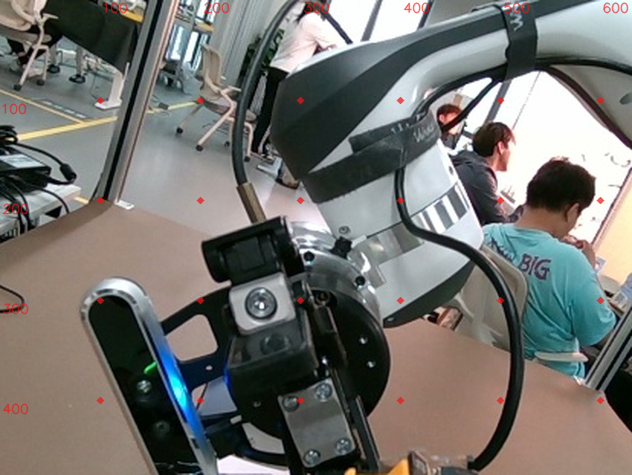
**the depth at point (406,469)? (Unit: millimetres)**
145 mm.

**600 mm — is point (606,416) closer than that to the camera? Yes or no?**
No.

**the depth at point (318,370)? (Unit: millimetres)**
270 mm.

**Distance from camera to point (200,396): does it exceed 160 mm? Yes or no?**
Yes.

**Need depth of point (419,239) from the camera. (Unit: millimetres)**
401 mm.

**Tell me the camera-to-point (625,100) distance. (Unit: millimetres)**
407 mm.

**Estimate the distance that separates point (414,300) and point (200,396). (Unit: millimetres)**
160 mm.

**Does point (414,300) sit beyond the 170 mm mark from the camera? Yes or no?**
Yes.

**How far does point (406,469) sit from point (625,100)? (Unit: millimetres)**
364 mm.

